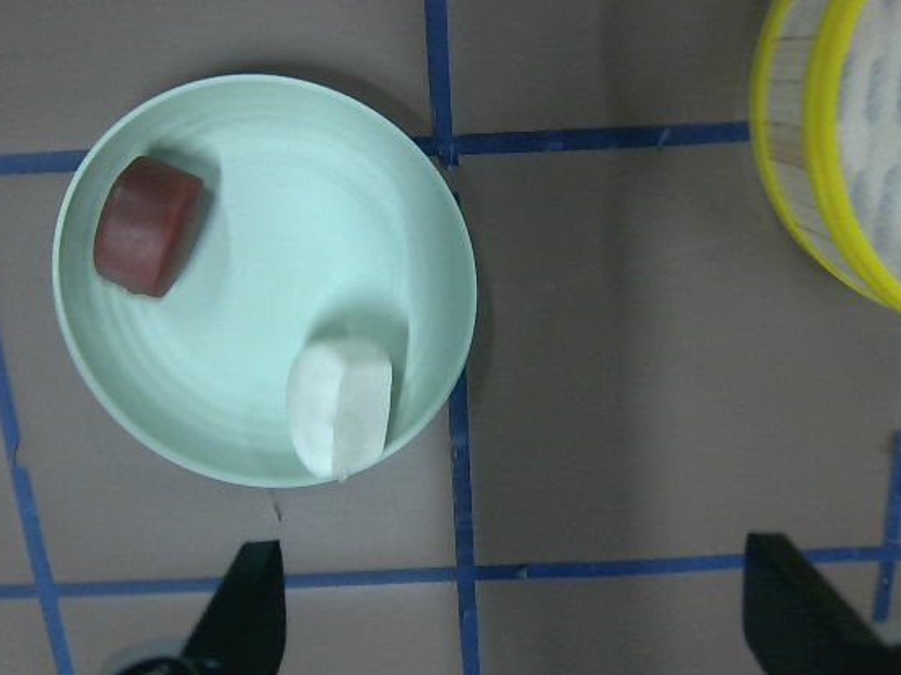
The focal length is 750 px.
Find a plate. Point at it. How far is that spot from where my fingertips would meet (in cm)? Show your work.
Where the fingertips would meet: pixel (508, 558), depth ≈ 16.0 cm
Plate: pixel (335, 235), depth ≈ 37.6 cm
Forward = object depth - fingertip depth = 37.6 - 16.0 = 21.6 cm
Right of the fingertips ≈ -6.9 cm
Down from the fingertips ≈ -8.4 cm
Total distance = √(forward² + right² + down²) = √(21.6² + (-6.9)² + (-8.4)²) = 24.2 cm
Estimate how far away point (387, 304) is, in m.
0.39
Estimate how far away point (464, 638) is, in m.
0.45
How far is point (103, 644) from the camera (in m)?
0.45
